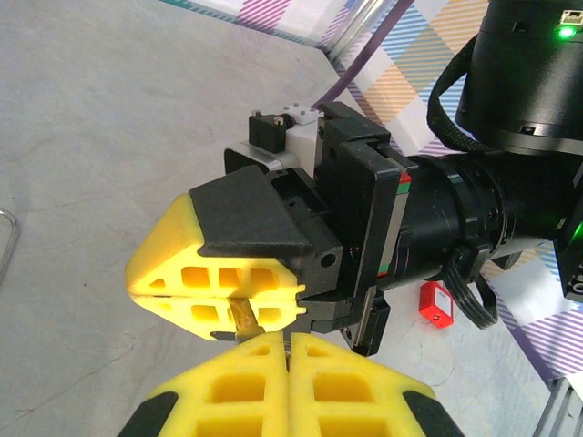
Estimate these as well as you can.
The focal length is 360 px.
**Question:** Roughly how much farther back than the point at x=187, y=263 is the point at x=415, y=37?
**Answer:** Roughly 21.5in.

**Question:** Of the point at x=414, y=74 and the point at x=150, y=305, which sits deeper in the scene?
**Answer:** The point at x=414, y=74.

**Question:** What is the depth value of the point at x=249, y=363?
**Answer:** Roughly 2.9in.

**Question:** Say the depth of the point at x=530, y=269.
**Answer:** Roughly 22.5in.

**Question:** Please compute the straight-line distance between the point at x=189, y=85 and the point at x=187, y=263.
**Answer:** Roughly 14.2in.

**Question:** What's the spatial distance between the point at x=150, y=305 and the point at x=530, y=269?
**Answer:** Roughly 24.7in.

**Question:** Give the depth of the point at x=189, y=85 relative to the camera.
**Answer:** Roughly 16.7in.

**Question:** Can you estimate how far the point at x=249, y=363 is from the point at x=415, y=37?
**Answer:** Roughly 29.1in.

